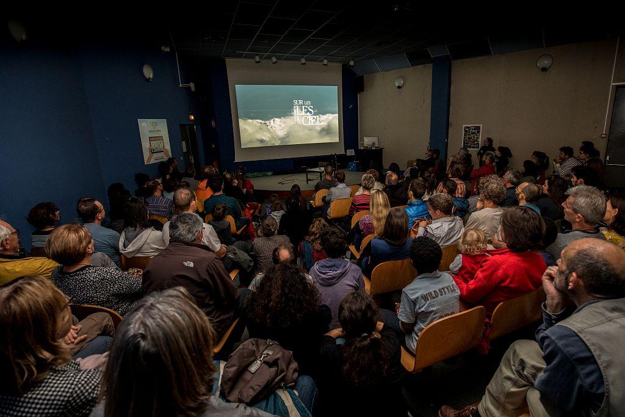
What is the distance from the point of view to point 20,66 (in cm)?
401

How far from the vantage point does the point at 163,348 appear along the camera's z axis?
789 mm

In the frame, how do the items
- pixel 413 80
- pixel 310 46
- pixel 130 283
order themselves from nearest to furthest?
pixel 130 283 < pixel 310 46 < pixel 413 80

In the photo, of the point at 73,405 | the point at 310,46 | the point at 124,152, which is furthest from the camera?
the point at 310,46

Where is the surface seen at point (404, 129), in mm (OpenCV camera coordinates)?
(3214, -2755, 10898)

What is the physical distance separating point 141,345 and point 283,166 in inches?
425

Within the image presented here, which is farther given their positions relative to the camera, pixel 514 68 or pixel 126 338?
pixel 514 68

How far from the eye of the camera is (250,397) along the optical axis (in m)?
1.16

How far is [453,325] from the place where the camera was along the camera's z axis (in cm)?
187

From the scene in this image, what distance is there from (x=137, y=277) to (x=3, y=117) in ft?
10.6

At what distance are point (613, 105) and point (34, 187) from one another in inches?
410

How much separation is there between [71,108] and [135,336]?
18.3 feet

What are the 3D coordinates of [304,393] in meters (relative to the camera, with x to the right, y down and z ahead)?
(-0.04, 0.85, 1.44)

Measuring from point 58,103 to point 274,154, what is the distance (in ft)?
23.1

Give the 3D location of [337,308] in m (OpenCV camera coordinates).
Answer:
(0.17, 0.70, 2.20)

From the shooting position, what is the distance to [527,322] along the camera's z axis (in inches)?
88.6

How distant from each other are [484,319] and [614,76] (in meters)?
7.55

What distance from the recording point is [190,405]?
0.84 meters

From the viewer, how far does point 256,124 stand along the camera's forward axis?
1073 cm

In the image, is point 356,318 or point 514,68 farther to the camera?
point 514,68

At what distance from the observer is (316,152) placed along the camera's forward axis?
1182 centimetres

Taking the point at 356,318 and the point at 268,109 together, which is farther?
the point at 268,109

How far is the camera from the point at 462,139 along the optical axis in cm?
927
